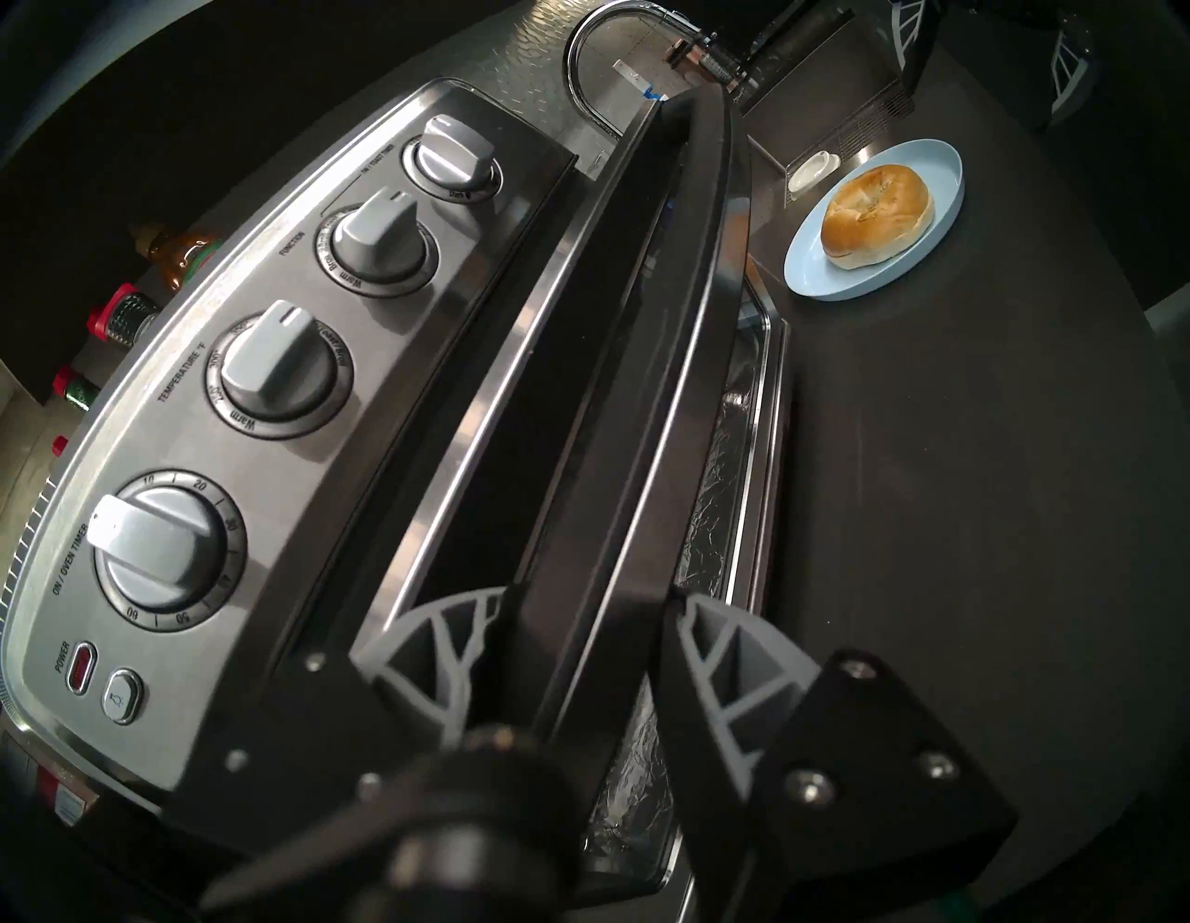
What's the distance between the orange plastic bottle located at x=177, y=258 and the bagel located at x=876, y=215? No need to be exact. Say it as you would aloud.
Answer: Twenty-two inches.
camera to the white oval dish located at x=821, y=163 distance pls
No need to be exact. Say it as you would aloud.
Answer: Twenty-three inches.
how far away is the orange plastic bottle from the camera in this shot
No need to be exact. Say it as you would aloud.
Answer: Twelve inches.
